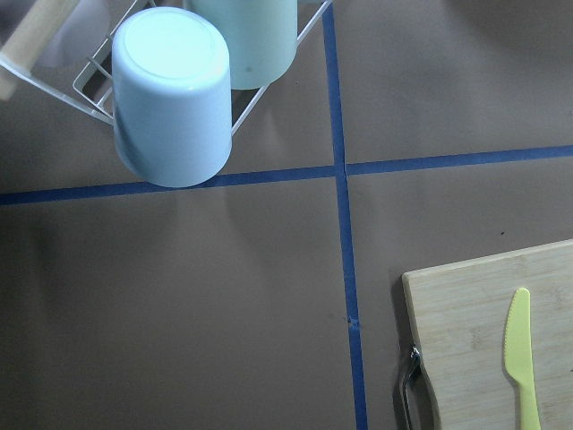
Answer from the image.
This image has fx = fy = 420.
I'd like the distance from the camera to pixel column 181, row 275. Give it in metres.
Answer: I'd say 0.355 m.
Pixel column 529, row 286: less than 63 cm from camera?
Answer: yes
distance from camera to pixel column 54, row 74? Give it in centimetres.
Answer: 35.5 cm, roughly.
